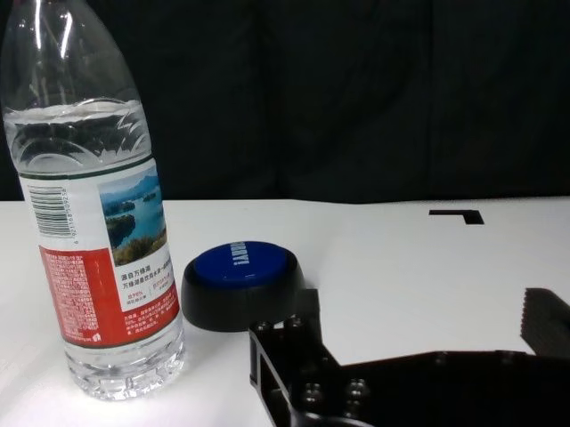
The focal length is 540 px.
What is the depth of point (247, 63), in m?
0.570
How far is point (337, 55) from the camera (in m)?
0.525
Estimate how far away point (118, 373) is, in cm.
27.9
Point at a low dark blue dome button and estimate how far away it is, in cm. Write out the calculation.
Position in the image: (240, 284)
Edges: (182, 286), (301, 286)
Size in pixels = 301 - 182 = 119 px
True size: about 8.0 cm
Distance = focal length * true size / size in pixels = 540 * 8.0 / 119 = 36.3 cm
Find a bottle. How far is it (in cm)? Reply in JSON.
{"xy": [77, 138], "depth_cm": 23.7}
